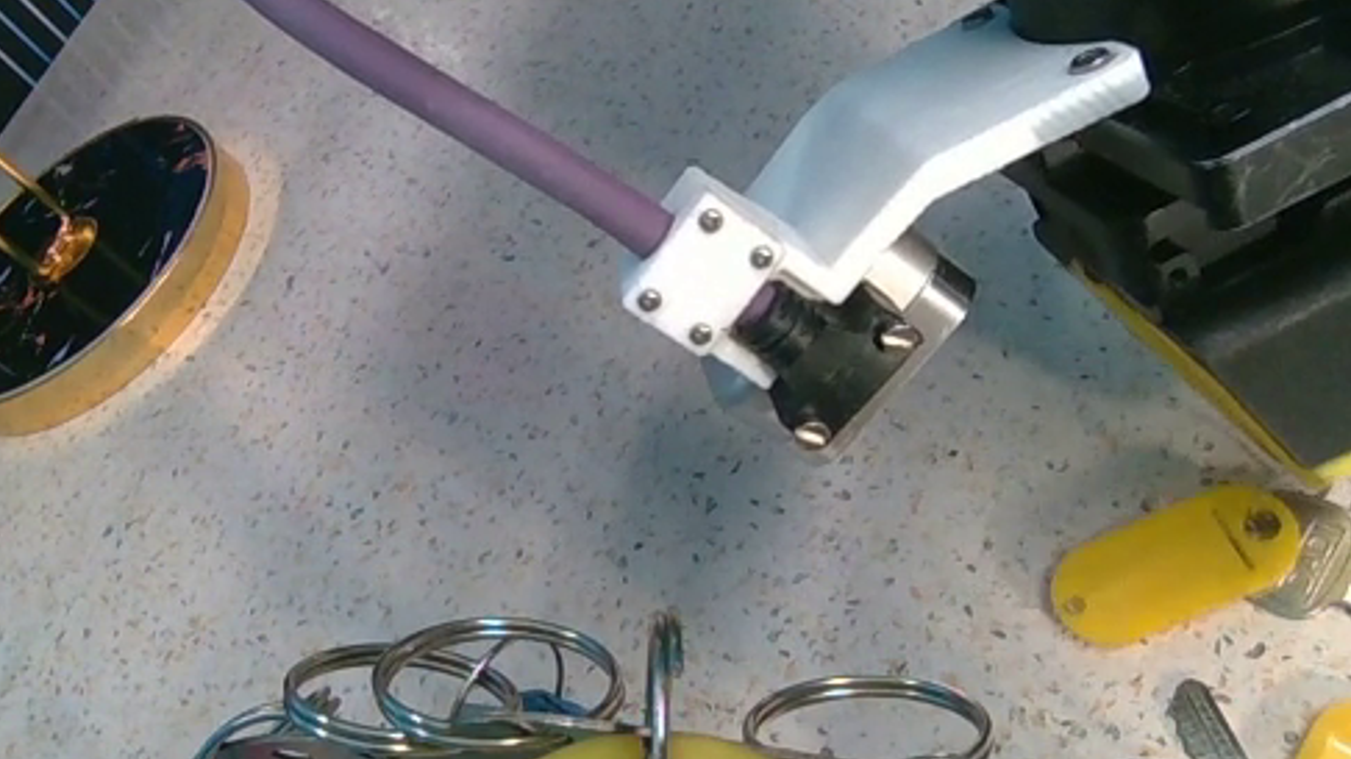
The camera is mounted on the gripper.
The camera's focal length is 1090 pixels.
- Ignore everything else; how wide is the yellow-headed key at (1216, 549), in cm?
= 2.3
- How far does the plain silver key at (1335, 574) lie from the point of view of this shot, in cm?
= 20.5
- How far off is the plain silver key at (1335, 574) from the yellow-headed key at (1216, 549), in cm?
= 2.1
